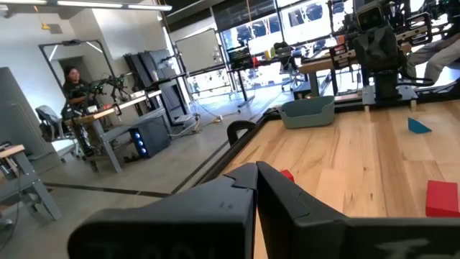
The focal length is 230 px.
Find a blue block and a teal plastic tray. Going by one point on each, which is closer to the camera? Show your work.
Blue block: at (417, 128), depth ≈ 47.7 cm
Teal plastic tray: at (317, 115), depth ≈ 63.2 cm
Comparison: 47.7 < 63.2
Answer: blue block
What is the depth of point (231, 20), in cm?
464.4
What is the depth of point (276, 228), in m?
0.071
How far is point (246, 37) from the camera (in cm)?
462.9
